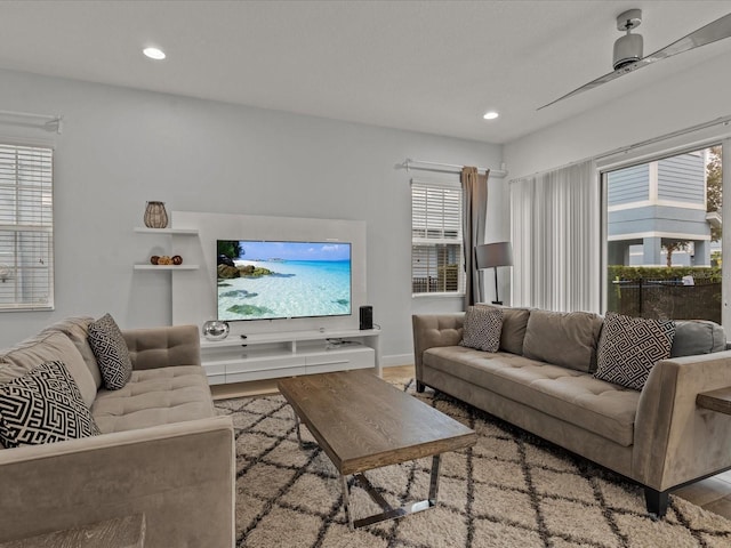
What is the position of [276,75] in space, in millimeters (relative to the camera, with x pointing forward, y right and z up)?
(3488, -719, 1610)

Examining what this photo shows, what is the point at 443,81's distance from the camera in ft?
11.8

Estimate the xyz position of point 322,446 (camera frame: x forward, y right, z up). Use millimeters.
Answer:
(1761, -176, -709)

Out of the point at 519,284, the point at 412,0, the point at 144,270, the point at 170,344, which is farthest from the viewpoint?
the point at 519,284

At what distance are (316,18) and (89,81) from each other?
220cm

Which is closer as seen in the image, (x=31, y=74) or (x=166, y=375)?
(x=166, y=375)

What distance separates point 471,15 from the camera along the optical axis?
2662 millimetres

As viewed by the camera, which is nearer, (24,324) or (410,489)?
(410,489)

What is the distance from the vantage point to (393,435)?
5.80ft

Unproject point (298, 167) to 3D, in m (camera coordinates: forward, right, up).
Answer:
(4.34, -0.68, 1.08)

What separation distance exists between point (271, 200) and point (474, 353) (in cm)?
239

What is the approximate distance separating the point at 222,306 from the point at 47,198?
1.63 metres

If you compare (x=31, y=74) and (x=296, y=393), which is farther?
(x=31, y=74)

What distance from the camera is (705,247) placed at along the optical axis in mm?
3445

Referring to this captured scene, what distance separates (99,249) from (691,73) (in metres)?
5.01

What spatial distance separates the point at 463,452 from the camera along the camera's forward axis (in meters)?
2.48

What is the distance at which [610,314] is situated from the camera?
8.96 feet

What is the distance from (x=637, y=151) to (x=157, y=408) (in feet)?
13.8

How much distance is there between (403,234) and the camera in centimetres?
485

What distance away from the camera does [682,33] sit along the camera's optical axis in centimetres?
284

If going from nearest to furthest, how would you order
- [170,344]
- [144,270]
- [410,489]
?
[410,489]
[170,344]
[144,270]

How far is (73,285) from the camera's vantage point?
11.7 ft

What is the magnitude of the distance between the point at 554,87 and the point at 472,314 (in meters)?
2.09
